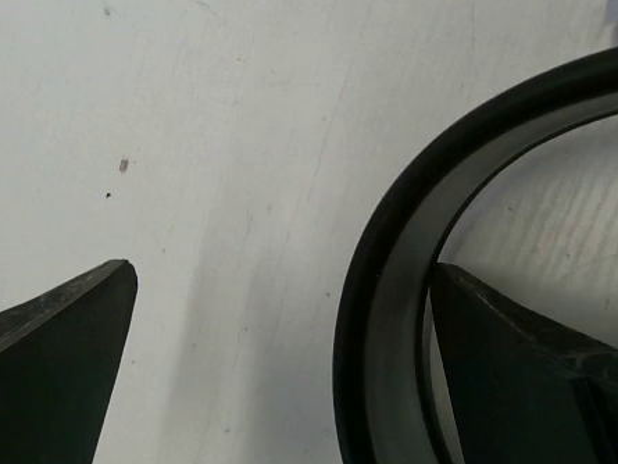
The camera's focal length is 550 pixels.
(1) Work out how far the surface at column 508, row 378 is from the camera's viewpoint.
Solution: 9.5 cm.
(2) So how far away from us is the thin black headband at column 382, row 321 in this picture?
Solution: 13.9 cm.
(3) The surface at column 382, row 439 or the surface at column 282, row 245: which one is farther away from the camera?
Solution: The surface at column 282, row 245.
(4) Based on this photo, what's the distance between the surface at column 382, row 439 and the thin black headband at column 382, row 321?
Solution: 2.9 cm.
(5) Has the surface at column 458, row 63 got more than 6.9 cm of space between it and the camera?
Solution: Yes.
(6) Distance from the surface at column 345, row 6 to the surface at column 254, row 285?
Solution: 10.1 cm.
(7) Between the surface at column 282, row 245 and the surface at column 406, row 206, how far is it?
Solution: 7.3 cm.
